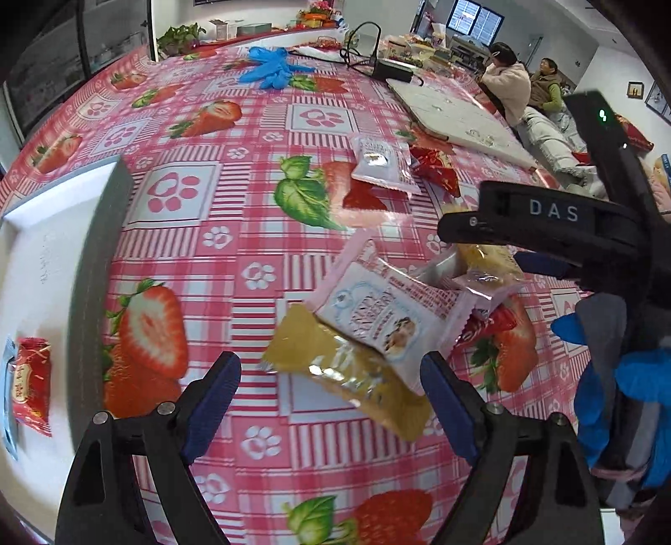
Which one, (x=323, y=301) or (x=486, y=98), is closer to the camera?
(x=323, y=301)

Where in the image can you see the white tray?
[50,234]

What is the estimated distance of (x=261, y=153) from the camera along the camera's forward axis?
195 millimetres

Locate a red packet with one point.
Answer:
[31,390]

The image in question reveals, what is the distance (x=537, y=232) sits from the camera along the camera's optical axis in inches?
3.00

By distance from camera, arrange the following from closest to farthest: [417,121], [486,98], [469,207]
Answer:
[469,207] < [417,121] < [486,98]

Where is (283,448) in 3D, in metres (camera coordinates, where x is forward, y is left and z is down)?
(0.109, 0.023, 0.081)

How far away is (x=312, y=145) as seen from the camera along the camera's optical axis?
8.25 inches

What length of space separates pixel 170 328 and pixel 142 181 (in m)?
0.140

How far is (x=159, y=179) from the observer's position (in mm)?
167

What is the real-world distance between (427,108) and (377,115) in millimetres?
94

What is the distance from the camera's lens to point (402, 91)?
30.1 centimetres

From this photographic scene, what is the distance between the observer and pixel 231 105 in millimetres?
230

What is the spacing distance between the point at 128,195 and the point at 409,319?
217 mm

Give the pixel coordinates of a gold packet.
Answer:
(347, 370)

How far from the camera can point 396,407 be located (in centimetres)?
11.7

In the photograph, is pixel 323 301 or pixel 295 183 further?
pixel 295 183

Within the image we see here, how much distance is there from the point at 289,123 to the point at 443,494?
332mm

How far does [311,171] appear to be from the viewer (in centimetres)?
19.2

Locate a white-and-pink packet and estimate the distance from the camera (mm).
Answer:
[373,312], 124 mm

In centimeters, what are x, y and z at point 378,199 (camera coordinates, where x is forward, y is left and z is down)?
(18.9, -3.8, -6.7)
